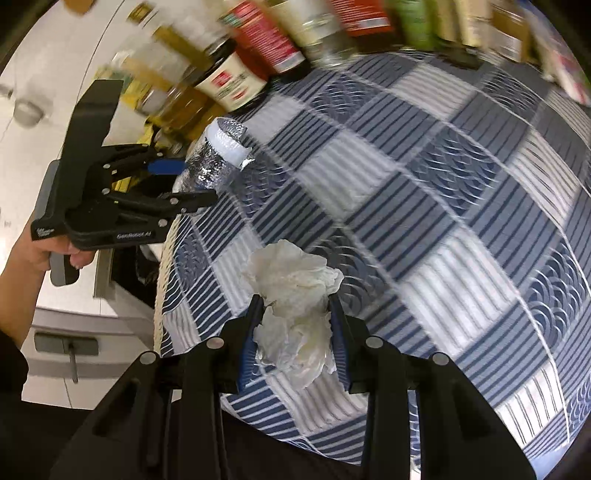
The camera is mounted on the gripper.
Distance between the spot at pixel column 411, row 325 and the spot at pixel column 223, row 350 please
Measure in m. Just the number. 0.136
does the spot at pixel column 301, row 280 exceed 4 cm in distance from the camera yes
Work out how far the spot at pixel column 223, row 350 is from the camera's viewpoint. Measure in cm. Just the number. 7.4
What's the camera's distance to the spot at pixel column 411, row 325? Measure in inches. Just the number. 5.7
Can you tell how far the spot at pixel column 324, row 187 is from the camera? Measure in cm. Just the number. 21.1
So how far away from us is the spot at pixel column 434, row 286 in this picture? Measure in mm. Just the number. 143
